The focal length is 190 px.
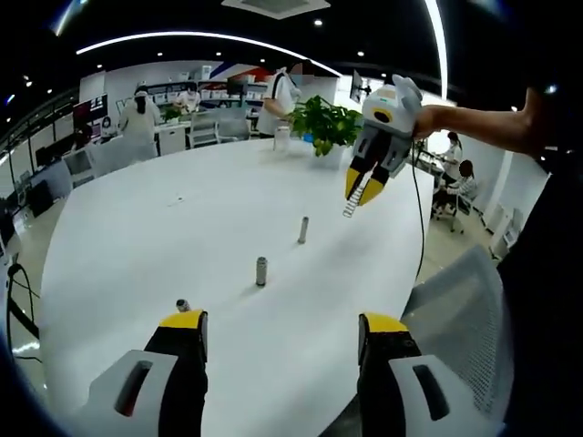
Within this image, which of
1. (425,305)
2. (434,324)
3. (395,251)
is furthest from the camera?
(395,251)

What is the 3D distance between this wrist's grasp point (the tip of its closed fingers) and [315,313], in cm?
16.9

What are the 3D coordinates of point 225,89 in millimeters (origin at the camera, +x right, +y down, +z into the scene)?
(-1802, -4068, 4451)

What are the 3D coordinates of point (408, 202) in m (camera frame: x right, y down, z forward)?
(0.499, -0.099, 0.670)

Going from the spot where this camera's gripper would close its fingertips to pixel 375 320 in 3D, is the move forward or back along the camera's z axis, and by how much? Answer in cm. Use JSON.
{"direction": "back", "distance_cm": 2.4}

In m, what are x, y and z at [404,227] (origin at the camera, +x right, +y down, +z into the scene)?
(0.358, 0.001, 0.504)

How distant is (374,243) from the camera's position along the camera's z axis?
42.3cm

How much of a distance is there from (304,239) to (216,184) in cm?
37.0

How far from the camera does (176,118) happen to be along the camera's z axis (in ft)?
8.691

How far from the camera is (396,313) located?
26.5cm

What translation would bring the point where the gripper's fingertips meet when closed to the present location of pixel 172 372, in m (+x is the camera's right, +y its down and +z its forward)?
(-0.045, -0.006, -0.070)

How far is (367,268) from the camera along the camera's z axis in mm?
353

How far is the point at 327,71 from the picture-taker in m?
4.582

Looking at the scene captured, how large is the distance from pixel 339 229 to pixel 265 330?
0.980 feet

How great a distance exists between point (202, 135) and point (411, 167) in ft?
9.173

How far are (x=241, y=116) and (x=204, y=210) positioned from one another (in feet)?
7.557

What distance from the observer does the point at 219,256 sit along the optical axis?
33.7cm

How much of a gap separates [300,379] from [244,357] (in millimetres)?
74

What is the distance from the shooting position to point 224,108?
208.2 cm

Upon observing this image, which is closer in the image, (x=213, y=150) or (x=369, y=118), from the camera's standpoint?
(x=369, y=118)

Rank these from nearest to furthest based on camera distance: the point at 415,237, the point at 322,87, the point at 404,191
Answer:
the point at 415,237 → the point at 404,191 → the point at 322,87

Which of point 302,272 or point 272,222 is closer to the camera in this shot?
point 302,272

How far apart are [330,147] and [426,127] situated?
58.5cm

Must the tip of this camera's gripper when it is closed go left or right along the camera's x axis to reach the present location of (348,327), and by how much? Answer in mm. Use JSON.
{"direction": "right", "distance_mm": 88}

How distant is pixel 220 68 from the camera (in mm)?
4068

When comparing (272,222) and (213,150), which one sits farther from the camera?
(213,150)

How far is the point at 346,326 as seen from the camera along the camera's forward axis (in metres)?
0.247
